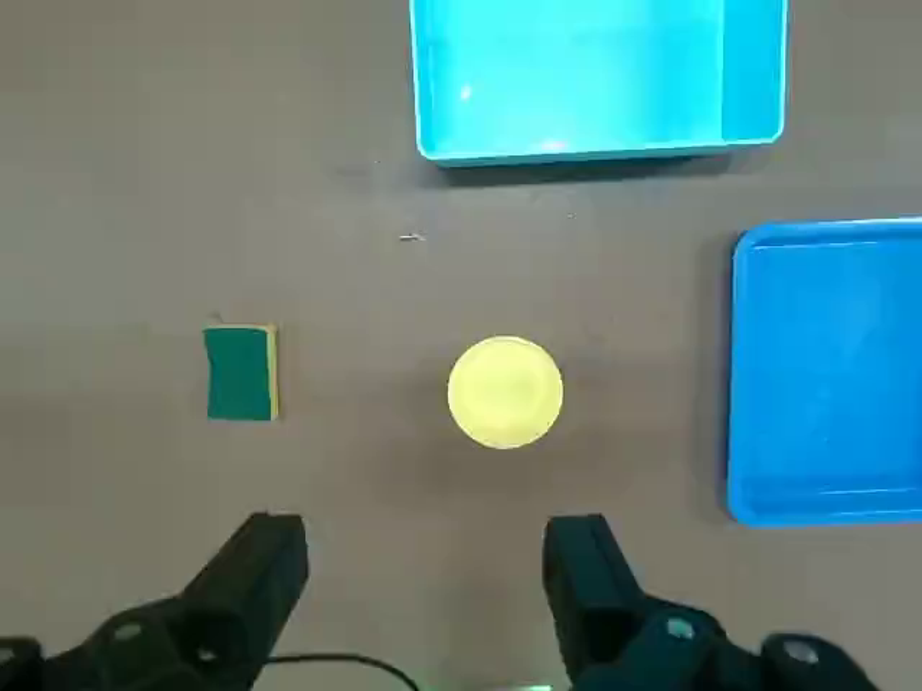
**Question:** The sponge at column 239, row 372 less wide than 5 centimetres?
a: Yes
b: No
**Answer:** b

**Question:** Please tell me the depth of the sponge at column 239, row 372 as seen from the camera.
a: 61.4 centimetres
b: 7.0 centimetres
c: 14.5 centimetres
d: 29.8 centimetres
**Answer:** a

**Question:** Would you say the bowl at column 504, row 393 is wider than 20 centimetres?
a: No
b: Yes
**Answer:** a

